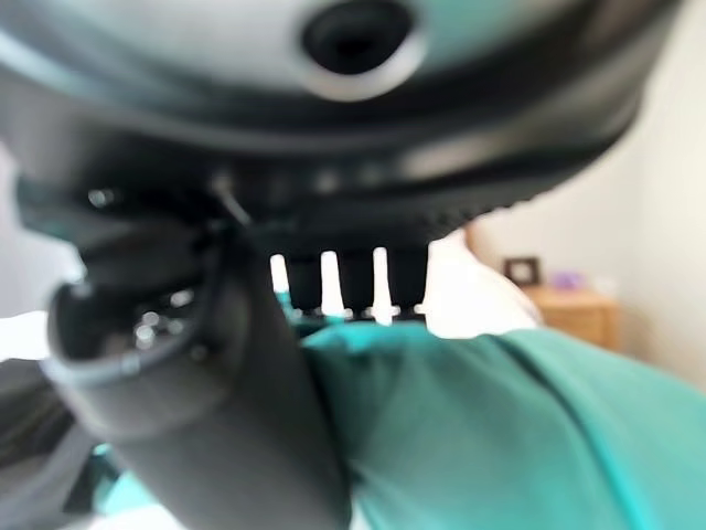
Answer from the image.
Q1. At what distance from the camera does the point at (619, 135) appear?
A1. Maybe 0.060 metres.

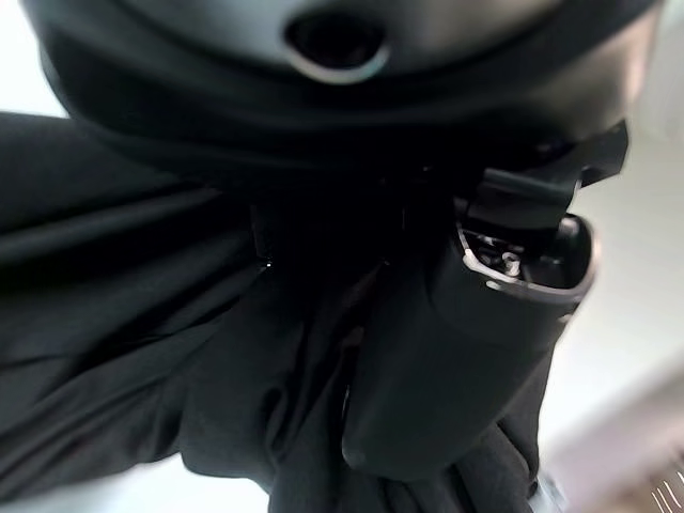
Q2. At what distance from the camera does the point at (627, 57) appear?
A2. Maybe 0.048 metres.

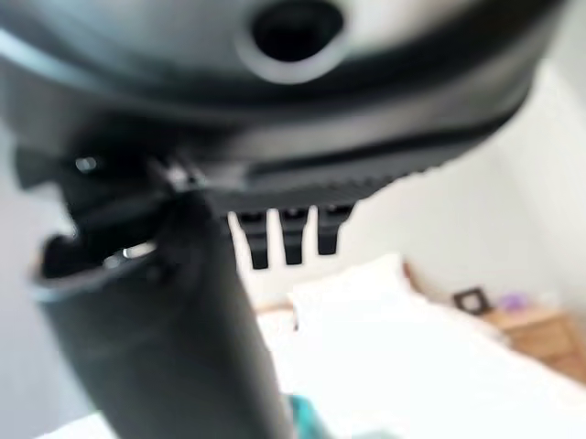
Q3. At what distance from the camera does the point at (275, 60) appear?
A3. Maybe 0.047 metres.

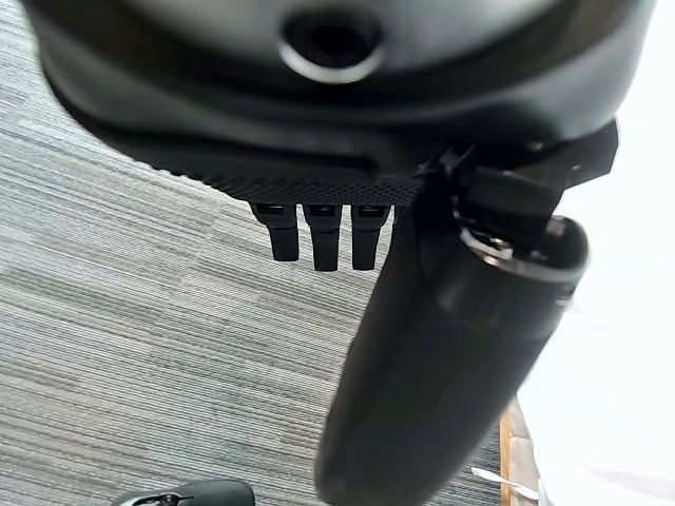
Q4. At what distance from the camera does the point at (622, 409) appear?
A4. Maybe 0.207 metres.

